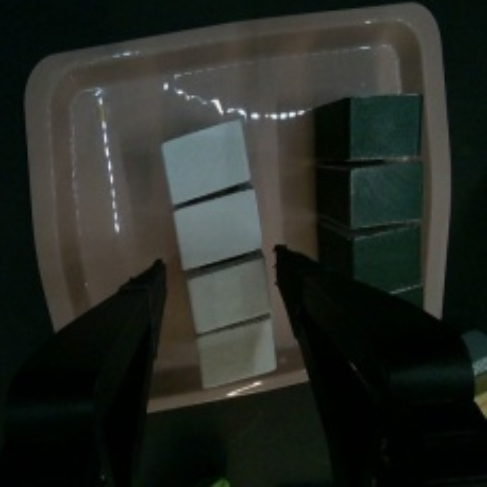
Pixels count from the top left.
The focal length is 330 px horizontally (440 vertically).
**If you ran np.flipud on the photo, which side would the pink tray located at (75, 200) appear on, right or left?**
left

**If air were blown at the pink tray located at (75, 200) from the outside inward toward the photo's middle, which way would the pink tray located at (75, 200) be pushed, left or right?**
right

